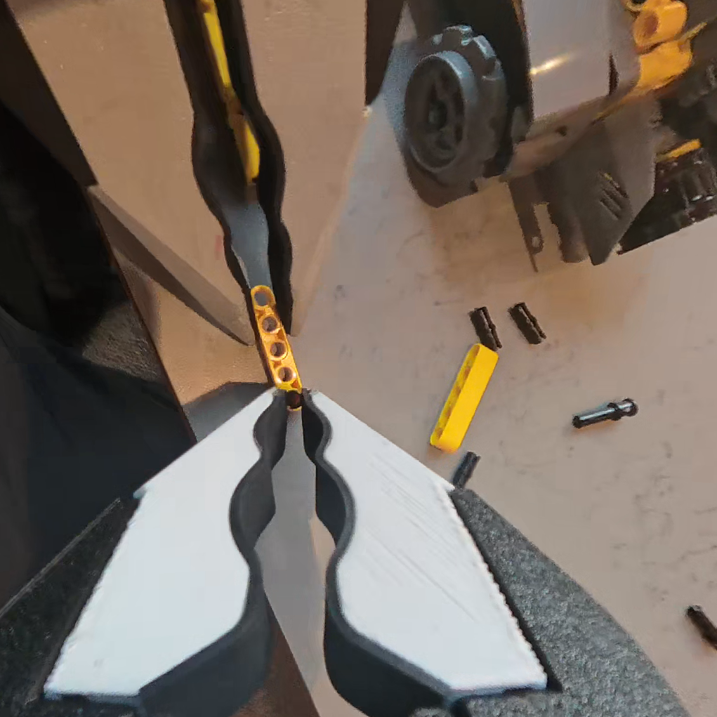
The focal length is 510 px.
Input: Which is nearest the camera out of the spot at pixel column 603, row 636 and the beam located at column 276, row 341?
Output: The spot at pixel column 603, row 636
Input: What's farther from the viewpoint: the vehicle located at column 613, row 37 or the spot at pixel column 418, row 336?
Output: The spot at pixel column 418, row 336
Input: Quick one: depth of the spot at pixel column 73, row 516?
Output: Approximately 0.222 m
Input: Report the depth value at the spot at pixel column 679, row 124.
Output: Approximately 0.169 m
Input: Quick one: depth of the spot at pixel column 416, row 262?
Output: Approximately 0.190 m
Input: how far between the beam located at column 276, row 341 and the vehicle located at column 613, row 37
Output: Approximately 0.115 m
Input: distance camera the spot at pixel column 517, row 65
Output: Approximately 0.170 m
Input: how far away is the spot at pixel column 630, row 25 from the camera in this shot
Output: Approximately 0.155 m
